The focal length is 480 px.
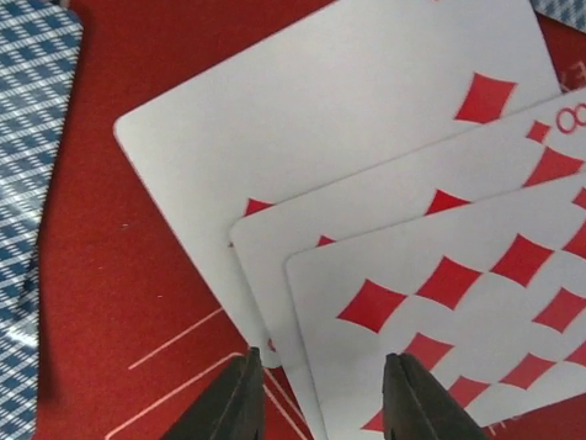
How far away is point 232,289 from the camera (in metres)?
0.100

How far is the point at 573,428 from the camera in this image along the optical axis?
0.417ft

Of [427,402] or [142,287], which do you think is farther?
[142,287]

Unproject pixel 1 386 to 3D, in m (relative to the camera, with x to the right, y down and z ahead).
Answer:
(-0.057, 0.033, 0.096)

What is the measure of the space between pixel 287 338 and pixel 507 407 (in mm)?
62

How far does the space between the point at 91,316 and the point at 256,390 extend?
0.039 metres

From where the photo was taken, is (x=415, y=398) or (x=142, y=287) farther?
(x=142, y=287)

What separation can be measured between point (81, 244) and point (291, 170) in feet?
0.144

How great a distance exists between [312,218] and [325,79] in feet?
0.091

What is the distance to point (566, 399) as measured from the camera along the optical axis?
125 millimetres

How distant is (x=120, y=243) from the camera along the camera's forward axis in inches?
3.83

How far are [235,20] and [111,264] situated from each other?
0.054 metres

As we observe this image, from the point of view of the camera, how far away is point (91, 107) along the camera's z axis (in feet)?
0.297

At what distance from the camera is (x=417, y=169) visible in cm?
9.9

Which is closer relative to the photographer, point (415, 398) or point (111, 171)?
point (415, 398)

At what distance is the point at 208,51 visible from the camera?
0.298 ft

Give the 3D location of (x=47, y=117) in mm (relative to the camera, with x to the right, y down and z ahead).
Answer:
(-44, -18, 88)

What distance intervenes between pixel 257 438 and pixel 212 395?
0.022 metres

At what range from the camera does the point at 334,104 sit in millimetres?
95

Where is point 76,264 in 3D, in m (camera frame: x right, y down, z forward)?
(-0.043, 0.009, 0.097)

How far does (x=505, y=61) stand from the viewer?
9.7 cm
